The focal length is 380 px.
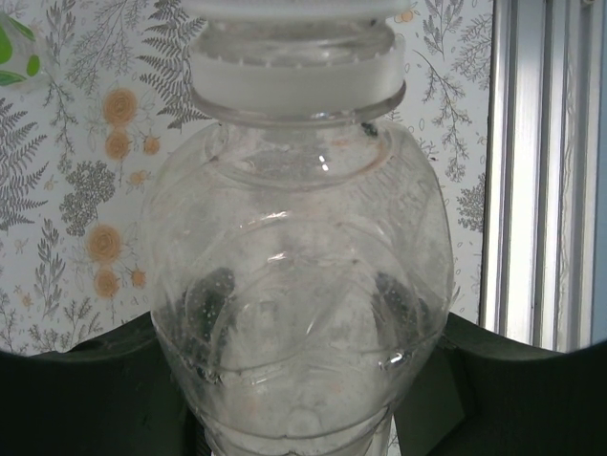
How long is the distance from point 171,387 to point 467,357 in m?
0.063

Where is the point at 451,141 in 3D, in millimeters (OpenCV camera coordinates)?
(138, -80, 348)

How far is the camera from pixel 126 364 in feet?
0.210

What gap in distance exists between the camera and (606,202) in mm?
329

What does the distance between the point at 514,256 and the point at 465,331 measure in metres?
0.295

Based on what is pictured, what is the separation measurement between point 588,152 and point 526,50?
108 millimetres

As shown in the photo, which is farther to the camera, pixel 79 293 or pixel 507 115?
pixel 79 293

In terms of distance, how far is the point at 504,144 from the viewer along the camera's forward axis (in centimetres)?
34.2

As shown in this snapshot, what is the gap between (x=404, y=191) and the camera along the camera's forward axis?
35.2 centimetres

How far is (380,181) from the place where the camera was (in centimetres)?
35.5

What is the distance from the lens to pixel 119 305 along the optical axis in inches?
15.34

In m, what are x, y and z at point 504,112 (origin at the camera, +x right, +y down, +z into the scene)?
(0.184, -0.106, 0.342)

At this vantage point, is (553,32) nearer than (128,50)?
Yes

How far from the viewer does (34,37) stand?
41.1 cm

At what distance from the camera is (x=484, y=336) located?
8.2cm

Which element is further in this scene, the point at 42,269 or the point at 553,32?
the point at 42,269

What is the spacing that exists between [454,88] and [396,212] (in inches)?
5.04
